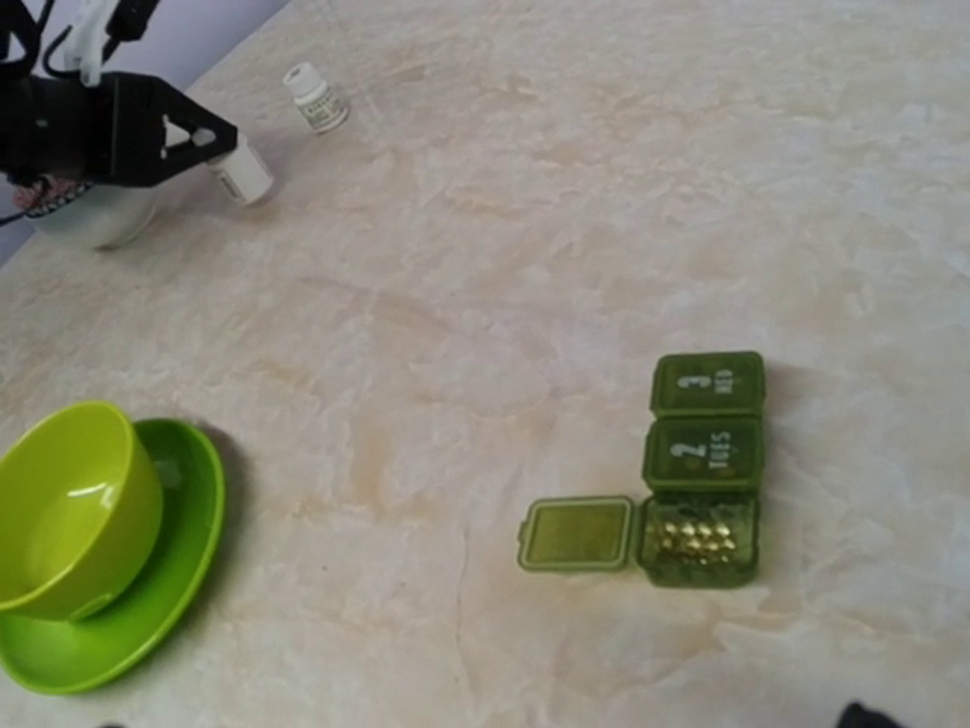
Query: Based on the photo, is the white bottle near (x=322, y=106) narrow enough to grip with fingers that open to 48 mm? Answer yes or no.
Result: yes
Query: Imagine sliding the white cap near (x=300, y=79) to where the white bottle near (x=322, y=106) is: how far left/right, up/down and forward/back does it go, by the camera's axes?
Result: right by 13 mm / down by 16 mm / forward by 17 mm
